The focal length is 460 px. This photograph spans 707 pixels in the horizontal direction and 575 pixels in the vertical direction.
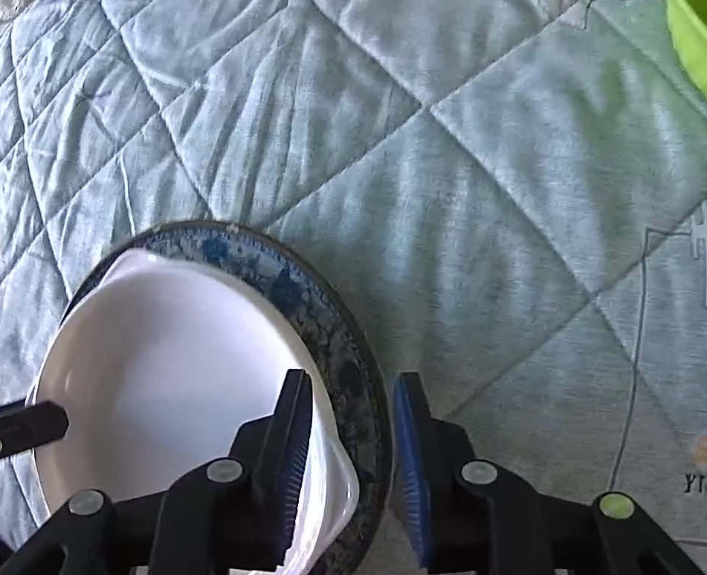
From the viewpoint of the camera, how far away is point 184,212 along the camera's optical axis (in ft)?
0.673

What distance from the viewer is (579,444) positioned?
5.65 inches

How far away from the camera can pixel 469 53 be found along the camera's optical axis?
0.594 ft

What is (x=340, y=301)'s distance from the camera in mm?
164

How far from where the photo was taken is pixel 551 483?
144mm

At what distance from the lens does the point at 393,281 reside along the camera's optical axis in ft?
0.567

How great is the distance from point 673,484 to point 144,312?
0.728 feet

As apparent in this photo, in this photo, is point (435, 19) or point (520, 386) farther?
point (435, 19)

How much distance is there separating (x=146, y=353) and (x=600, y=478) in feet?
0.617

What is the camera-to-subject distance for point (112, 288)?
0.570ft

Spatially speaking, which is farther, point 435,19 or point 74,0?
point 74,0

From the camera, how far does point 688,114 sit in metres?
0.149

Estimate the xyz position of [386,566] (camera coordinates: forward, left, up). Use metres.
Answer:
(0.154, -0.013, -0.108)

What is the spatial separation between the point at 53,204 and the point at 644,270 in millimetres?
312

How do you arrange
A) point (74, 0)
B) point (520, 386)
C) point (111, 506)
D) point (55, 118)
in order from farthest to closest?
point (74, 0)
point (55, 118)
point (520, 386)
point (111, 506)

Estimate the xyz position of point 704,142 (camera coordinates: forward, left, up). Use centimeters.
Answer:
(14.5, -15.0, 5.9)

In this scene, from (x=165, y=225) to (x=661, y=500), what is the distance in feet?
0.763

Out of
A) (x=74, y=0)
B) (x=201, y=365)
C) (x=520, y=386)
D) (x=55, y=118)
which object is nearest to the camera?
(x=520, y=386)

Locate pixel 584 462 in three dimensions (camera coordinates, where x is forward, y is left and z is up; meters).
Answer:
(0.142, -0.083, -0.064)

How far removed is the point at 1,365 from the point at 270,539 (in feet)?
0.871

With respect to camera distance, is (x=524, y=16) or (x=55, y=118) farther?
(x=55, y=118)

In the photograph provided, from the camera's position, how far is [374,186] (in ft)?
0.597

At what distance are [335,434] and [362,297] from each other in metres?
0.056
